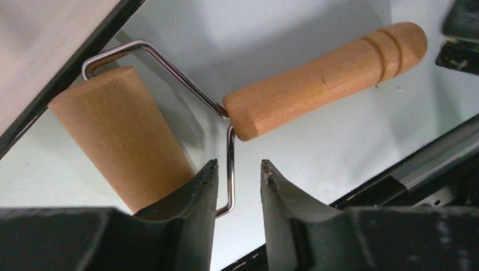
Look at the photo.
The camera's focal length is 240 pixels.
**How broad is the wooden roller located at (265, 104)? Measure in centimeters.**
Maybe 2.5 centimeters.

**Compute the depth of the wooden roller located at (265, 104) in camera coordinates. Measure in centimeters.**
Roughly 12.6 centimeters.

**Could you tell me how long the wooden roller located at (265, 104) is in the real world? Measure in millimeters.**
My estimate is 116 millimeters.

